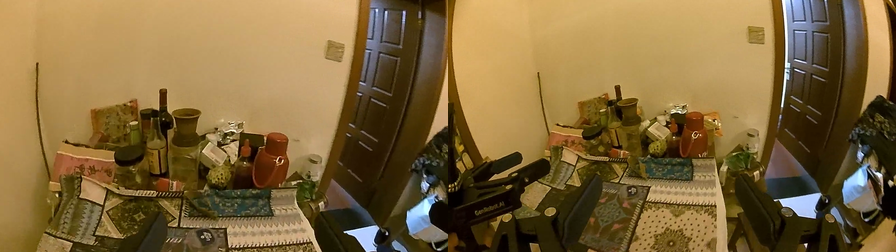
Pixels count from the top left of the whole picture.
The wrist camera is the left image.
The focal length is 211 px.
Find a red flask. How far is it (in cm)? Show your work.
Pixel: (273, 159)
Edge pixels: (266, 188), (277, 132)
Size in pixels = sqrt((277 - 266)^2 + (188 - 132)^2) = 57 px
Real size: about 16.2 cm
Depth = focal length * real size / size in pixels = 211 * 16.2 / 57 = 60.0 cm
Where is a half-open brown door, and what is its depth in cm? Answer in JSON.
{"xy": [378, 101], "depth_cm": 141.7}
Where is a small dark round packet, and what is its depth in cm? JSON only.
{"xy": [206, 237], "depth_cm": 49.0}
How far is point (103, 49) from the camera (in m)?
0.613
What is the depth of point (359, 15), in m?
0.665
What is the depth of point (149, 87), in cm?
73.4
